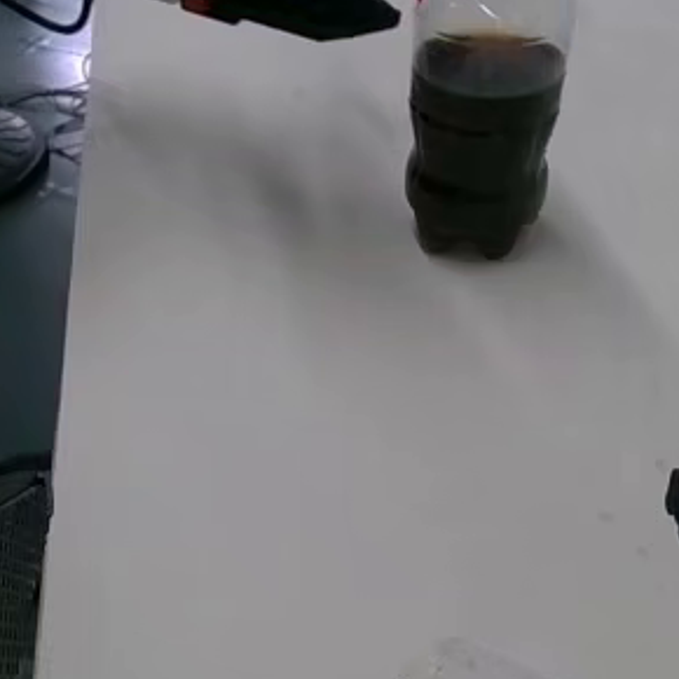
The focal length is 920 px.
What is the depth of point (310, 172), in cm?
44.5
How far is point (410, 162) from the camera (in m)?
0.378
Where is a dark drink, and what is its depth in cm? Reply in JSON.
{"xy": [483, 97], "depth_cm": 32.8}
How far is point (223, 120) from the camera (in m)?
0.482
